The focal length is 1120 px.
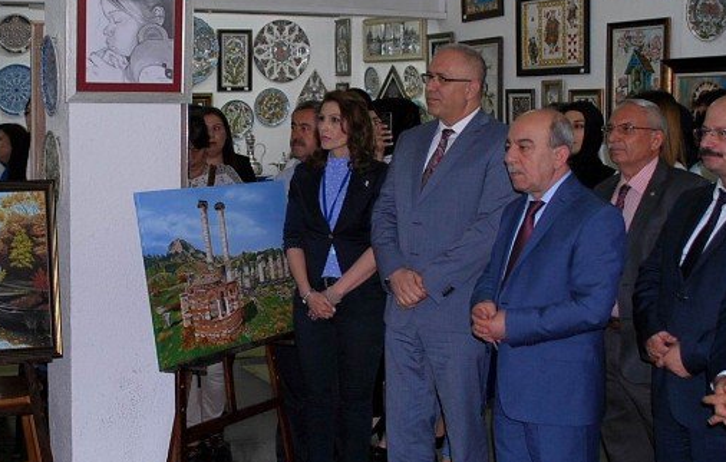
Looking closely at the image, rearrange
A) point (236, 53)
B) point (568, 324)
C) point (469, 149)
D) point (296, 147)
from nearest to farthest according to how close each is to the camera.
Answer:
point (568, 324) < point (469, 149) < point (296, 147) < point (236, 53)

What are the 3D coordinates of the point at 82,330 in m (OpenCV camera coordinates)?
(-1.10, 0.39, 4.32)

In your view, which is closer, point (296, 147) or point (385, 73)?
point (296, 147)

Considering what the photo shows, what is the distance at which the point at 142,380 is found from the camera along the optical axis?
14.6 feet

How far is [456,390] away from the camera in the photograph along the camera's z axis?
3.88m

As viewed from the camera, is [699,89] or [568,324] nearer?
[568,324]

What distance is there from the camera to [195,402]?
560 centimetres

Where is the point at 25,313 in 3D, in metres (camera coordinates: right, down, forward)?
(-1.30, 0.32, 4.20)

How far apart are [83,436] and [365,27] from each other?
611 centimetres

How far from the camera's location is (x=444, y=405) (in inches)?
155

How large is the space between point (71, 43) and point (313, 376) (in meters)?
1.60

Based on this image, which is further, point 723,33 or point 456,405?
point 723,33

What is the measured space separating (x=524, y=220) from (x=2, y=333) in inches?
79.6

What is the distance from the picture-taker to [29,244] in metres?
4.23

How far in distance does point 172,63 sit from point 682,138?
1.98 metres

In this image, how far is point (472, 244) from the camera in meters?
3.87

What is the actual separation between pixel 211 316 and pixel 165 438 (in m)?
0.68

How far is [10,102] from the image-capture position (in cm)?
799

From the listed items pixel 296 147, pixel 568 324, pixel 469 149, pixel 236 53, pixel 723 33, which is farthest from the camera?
pixel 236 53

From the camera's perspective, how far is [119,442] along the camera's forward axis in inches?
174

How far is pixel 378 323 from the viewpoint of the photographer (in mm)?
4319

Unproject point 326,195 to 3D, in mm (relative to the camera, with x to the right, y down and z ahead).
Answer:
(-144, -137, 4349)

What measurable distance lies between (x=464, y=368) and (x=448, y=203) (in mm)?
567
